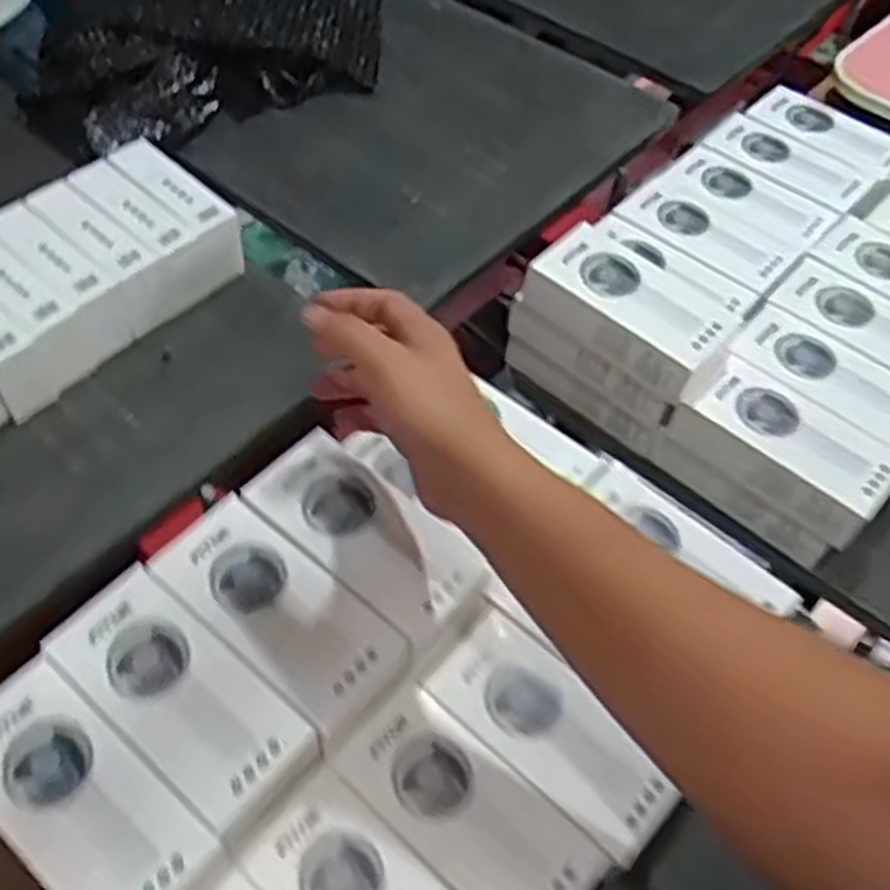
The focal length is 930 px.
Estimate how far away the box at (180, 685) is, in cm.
50.5
